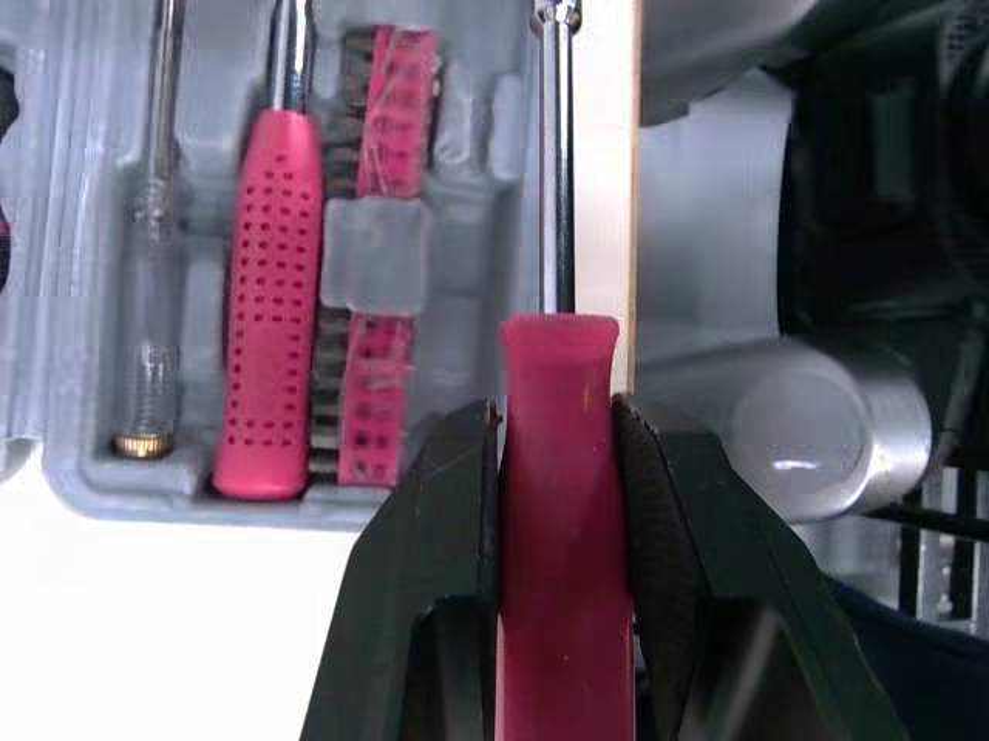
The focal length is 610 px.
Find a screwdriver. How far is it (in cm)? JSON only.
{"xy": [258, 466], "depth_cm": 14.8}
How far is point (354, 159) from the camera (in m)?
0.163
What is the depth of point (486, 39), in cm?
17.3
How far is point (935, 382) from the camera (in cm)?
26.8
